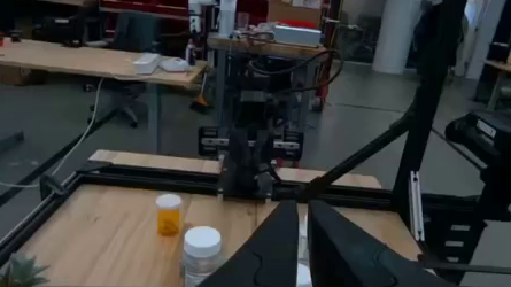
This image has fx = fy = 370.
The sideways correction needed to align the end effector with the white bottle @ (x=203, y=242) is 10.5 centimeters to the left.
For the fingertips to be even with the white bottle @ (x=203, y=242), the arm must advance 33.0 centimeters.
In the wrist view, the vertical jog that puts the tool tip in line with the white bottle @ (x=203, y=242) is 22.2 centimeters down.
